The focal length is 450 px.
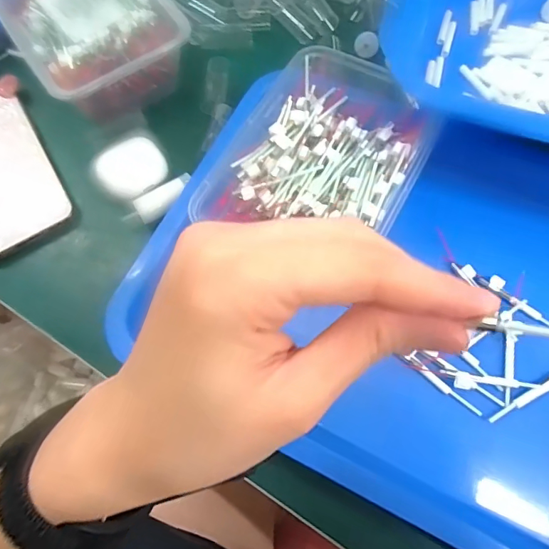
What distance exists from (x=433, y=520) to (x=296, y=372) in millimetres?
219

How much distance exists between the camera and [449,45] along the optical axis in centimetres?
30.1

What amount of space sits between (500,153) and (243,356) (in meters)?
0.33

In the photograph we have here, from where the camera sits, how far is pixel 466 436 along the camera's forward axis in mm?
293

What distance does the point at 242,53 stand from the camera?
1.301 feet

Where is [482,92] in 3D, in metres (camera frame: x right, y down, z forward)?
(0.134, -0.117, 0.288)

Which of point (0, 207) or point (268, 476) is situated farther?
point (0, 207)

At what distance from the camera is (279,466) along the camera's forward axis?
304 millimetres

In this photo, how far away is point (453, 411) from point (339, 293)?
21.9cm

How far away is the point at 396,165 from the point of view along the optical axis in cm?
29.6

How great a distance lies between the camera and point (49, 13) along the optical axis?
0.36m

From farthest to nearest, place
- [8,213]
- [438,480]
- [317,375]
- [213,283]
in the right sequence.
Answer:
[8,213]
[438,480]
[317,375]
[213,283]

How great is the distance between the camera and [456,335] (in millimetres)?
132

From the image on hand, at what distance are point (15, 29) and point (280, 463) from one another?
0.39 meters

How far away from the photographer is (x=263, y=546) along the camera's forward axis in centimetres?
50.8

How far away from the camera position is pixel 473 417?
293mm

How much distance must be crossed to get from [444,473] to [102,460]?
0.23 m

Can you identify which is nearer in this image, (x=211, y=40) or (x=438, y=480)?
(x=438, y=480)

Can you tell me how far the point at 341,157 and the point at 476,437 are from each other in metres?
0.20

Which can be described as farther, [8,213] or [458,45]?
[8,213]

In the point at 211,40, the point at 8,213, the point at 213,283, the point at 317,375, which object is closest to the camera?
the point at 213,283

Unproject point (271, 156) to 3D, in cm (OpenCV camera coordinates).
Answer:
(-0.2, -8.2, 30.7)

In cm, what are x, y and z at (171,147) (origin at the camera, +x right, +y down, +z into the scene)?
(-8.2, -10.2, 35.3)
